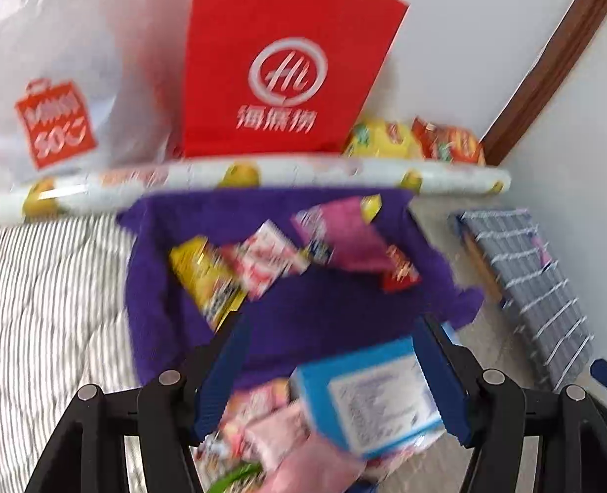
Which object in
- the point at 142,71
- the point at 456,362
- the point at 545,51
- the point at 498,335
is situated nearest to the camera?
the point at 456,362

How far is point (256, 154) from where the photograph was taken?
1.249 feet

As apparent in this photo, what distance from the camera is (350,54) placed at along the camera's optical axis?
0.937ft

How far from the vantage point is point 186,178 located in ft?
1.00

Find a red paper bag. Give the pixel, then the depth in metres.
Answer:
(282,64), 0.280 metres

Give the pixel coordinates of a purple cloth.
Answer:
[332,316]

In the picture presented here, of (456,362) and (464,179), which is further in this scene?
(464,179)

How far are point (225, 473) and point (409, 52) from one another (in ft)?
1.96

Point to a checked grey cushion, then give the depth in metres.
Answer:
[529,286], 0.378 metres

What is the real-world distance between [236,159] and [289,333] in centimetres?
19.7

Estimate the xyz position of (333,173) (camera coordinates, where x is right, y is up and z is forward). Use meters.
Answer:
(0.037, 0.091, 0.369)

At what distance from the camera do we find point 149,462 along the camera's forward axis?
0.153ft

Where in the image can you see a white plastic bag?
(60, 69)

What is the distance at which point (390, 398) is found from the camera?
0.21m

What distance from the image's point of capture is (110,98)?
0.23m

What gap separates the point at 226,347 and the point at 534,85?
2.509 ft

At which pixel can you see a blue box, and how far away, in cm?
[371,395], 21.0 cm

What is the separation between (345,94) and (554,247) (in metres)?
0.59

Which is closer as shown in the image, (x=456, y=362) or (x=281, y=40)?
(x=456, y=362)

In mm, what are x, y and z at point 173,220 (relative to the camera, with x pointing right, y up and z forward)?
(-143, 27, 311)

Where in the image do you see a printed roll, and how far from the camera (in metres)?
(258, 180), 0.337 metres

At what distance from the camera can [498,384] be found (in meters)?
0.06

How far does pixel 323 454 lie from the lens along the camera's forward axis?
0.17 meters
